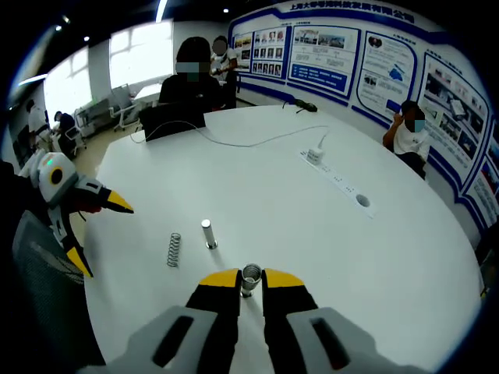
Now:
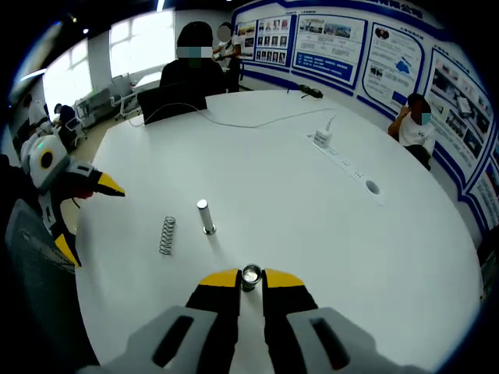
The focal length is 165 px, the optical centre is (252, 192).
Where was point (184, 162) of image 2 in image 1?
[186, 181]
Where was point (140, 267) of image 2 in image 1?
[149, 278]
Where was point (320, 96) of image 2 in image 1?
[315, 110]
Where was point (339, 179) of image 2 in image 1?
[330, 195]
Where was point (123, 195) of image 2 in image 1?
[132, 212]
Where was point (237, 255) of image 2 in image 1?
[237, 264]
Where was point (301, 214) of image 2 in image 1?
[293, 229]
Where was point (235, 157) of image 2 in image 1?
[233, 176]
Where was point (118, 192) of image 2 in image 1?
[127, 209]
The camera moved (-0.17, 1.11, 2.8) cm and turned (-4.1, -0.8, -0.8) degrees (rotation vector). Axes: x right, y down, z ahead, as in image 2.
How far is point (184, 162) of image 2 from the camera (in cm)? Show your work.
Same point in image 1: (186, 181)
Lens distortion: too large to triangulate
Depth by eye ≈ 30.1 cm
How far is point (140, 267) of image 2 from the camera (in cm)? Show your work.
Same point in image 1: (149, 278)
Lens distortion: too large to triangulate
Depth by eye ≈ 16.0 cm
